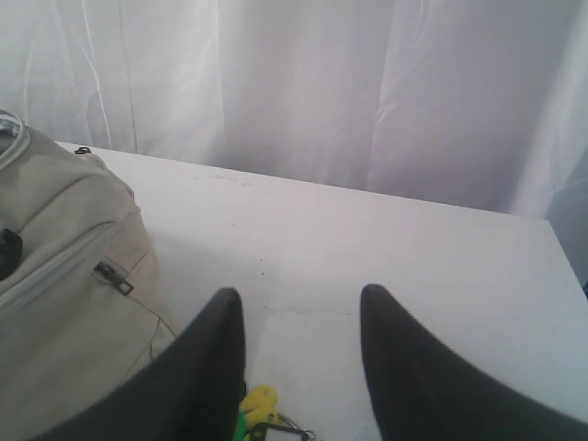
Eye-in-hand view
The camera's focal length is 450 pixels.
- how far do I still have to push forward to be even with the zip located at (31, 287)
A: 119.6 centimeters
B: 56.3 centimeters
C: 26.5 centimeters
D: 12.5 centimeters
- D
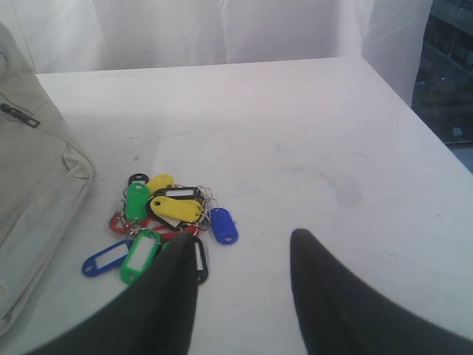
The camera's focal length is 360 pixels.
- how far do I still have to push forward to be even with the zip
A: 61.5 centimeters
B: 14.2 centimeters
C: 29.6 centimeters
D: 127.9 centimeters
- C
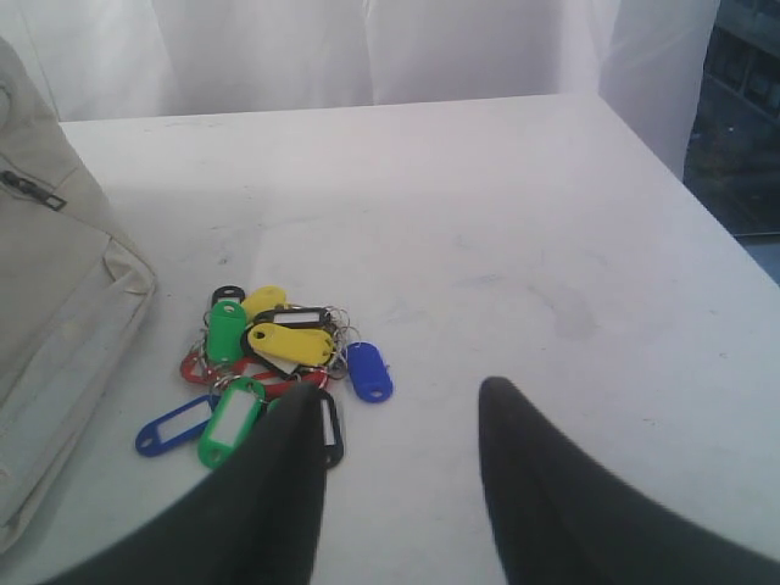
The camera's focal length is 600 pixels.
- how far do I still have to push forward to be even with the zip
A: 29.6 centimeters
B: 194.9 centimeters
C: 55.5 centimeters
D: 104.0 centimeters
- A
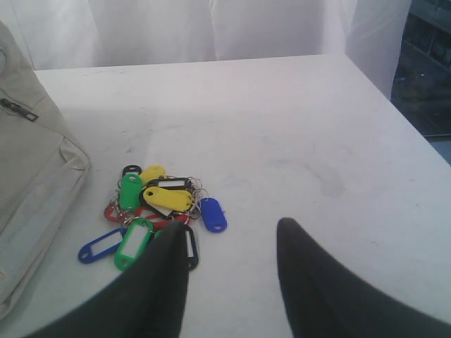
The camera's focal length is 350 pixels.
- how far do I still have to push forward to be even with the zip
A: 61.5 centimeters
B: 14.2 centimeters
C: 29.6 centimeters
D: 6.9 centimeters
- C
